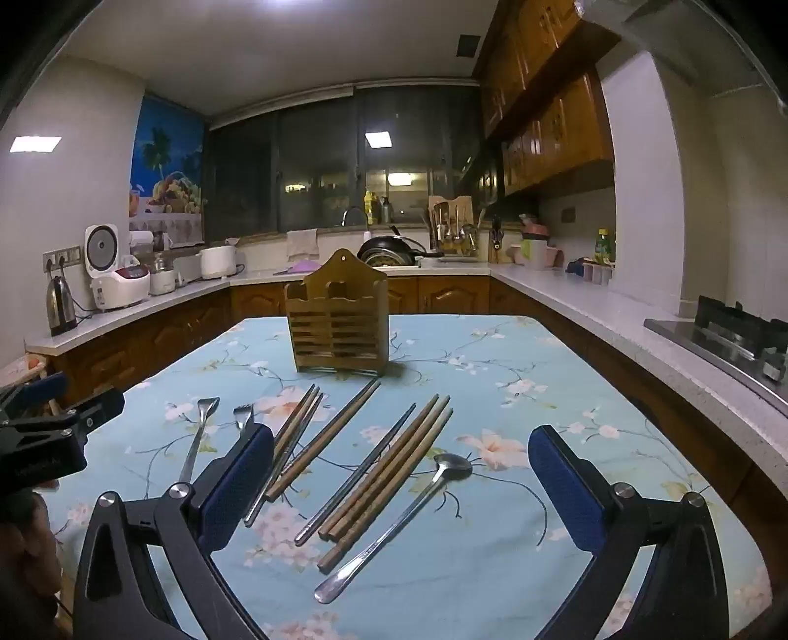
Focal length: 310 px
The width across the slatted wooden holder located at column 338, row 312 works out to 15.5 cm.
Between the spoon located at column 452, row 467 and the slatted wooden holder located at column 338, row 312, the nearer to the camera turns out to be the spoon.
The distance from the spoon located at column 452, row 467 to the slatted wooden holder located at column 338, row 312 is 26.8 cm.
